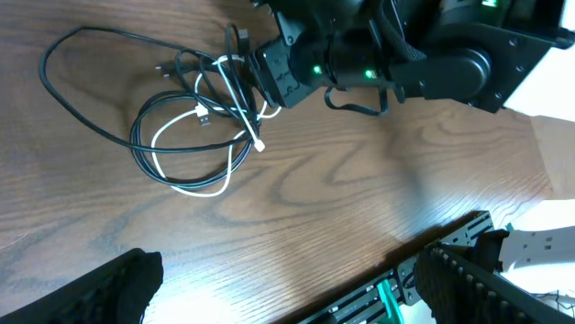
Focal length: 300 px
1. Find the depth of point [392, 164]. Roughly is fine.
That's 536 millimetres.
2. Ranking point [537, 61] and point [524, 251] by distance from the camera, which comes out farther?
Point [524, 251], by depth.
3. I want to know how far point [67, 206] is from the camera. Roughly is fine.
I'd estimate 310 millimetres.
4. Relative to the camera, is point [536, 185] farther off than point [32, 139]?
yes
